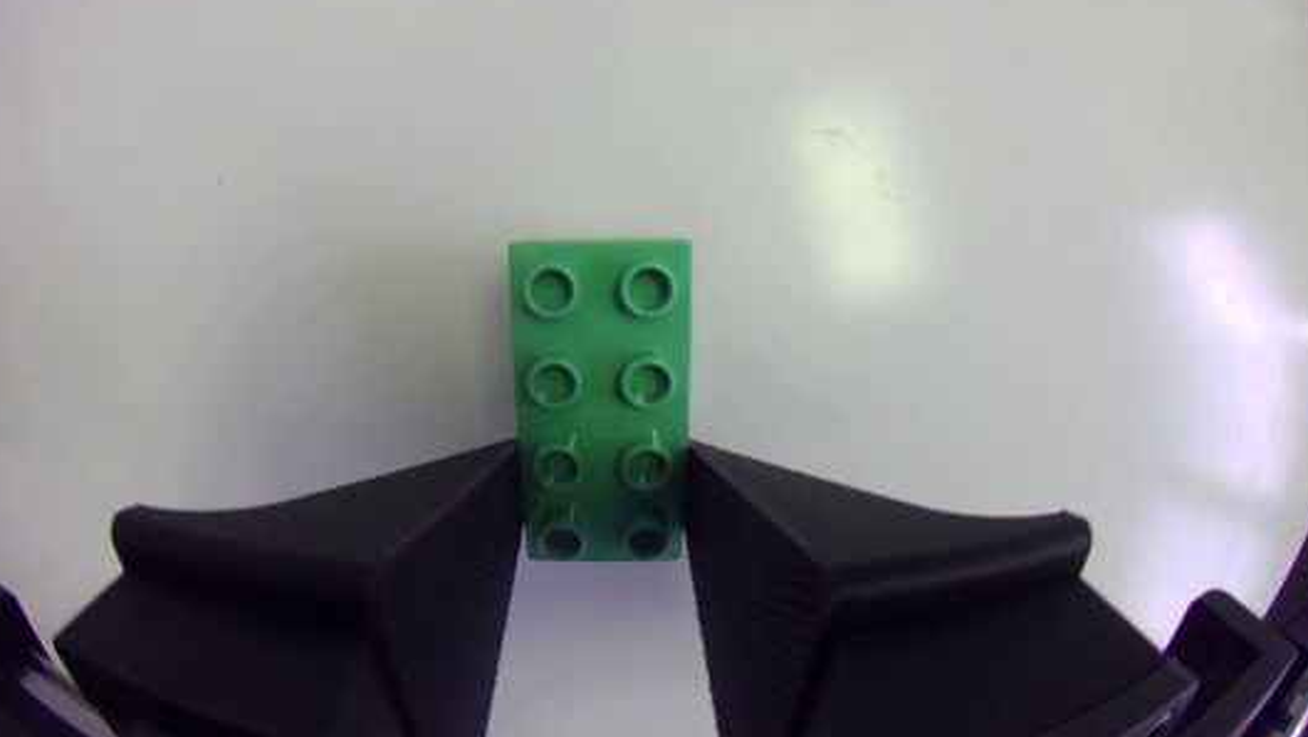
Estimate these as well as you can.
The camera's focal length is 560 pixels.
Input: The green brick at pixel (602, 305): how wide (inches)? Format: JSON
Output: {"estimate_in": 1.3}
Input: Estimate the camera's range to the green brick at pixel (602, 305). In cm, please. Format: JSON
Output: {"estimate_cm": 10.4}
